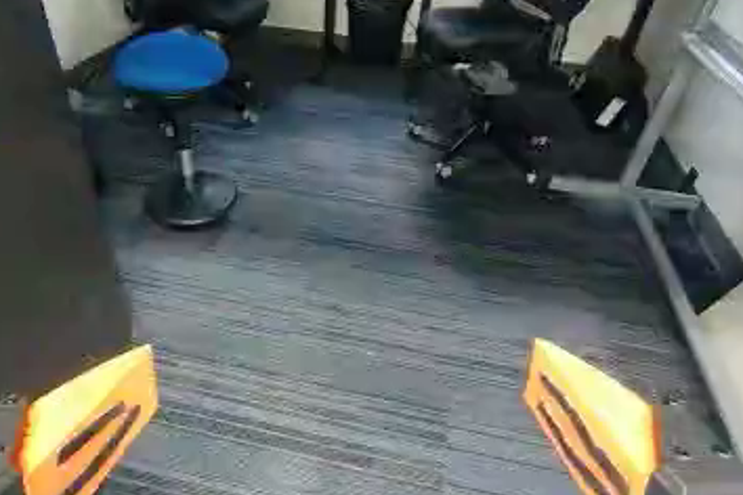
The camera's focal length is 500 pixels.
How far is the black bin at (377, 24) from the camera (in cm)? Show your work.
Physical span ≈ 32.4 cm
Opposite edges: (348, 22), (405, 27)
Span in the image = sqrt((405 - 348)^2 + (27 - 22)^2) = 57 px
Depth = focal length * physical span / span in the image = 500 * 32.4 / 57 = 284.2 cm
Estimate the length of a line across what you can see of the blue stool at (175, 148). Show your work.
Physical span ≈ 59.6 cm
Opposite edges: (168, 33), (181, 227)
Span in the image = sqrt((181 - 168)^2 + (227 - 33)^2) = 194 px
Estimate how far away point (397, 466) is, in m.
1.10
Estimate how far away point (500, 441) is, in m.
1.15
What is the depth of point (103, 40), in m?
2.78
